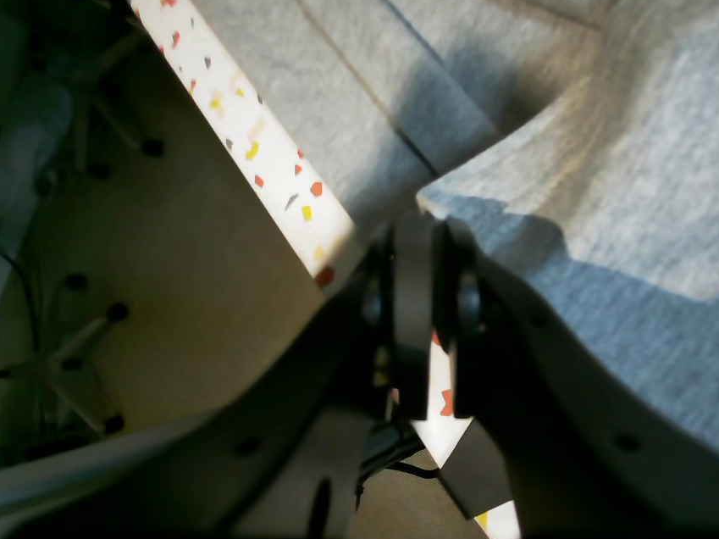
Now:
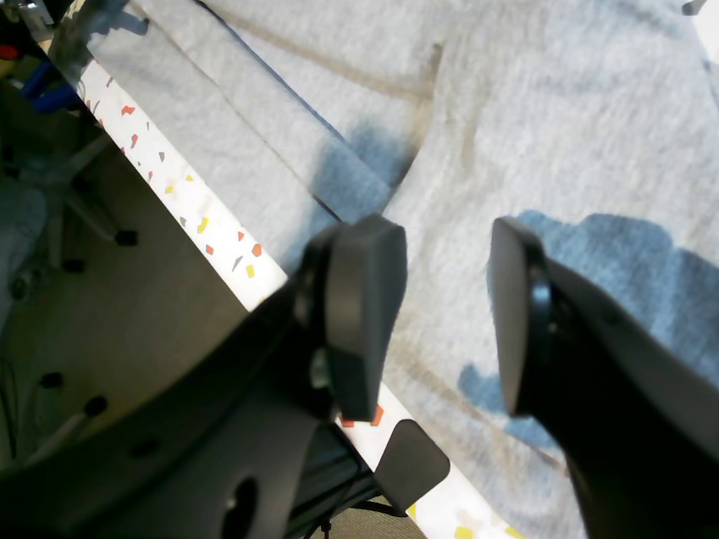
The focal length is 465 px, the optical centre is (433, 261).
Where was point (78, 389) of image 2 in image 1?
[101, 294]
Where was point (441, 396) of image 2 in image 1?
hidden
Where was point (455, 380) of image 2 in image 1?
hidden
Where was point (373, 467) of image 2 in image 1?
[440, 461]
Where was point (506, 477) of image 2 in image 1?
hidden
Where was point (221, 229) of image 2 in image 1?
[275, 157]
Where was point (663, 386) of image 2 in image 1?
on the gripper
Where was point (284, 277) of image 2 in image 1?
[349, 226]
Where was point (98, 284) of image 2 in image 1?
[122, 192]
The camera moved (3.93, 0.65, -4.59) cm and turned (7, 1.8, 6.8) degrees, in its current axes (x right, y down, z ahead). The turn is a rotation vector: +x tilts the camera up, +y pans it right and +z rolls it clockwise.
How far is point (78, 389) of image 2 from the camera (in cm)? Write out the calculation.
Same point in image 1: (101, 294)
Lens distortion: small
With the camera's turn undone = (101, 294) rotated by (-7, -1.8, -6.8) degrees = (81, 395)
Parallax in y = 395 - 389 = 6 px, too small to triangulate
Depth ≈ 158.6 cm
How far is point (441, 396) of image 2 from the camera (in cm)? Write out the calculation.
Same point in image 1: hidden, so can't triangulate
Depth ≈ 21.6 cm
